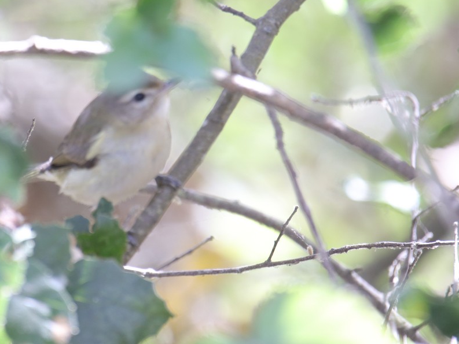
If I'm looking through this camera, how far away is the sunlit leaf @ <103, 235>?
[A] 1045 millimeters
[B] 625 millimeters
Answer:
[B] 625 millimeters
If I'm looking through this camera, how far away is the point at <187, 41>?
[A] 202 millimeters
[B] 428 millimeters
Answer:
[B] 428 millimeters
If I'm looking through this camera, how far away is the point at <110, 225>?
[A] 1289 millimeters
[B] 2659 millimeters
[C] 5486 millimeters
[D] 625 millimeters
Answer:
[D] 625 millimeters
If I'm looking through this camera, how far away is the point at <404, 191>?
[A] 779 millimeters
[B] 367 millimeters
[C] 535 millimeters
[D] 1135 millimeters
Answer:
[A] 779 millimeters
If I'm looking through this camera, how far away is the point at <122, 55>?
[A] 217 millimeters
[B] 426 millimeters
Answer:
[B] 426 millimeters
Kindly provide the distance between the point at <110, 225> and the sunlit leaf @ <103, 235>.
Answer:
7 millimeters
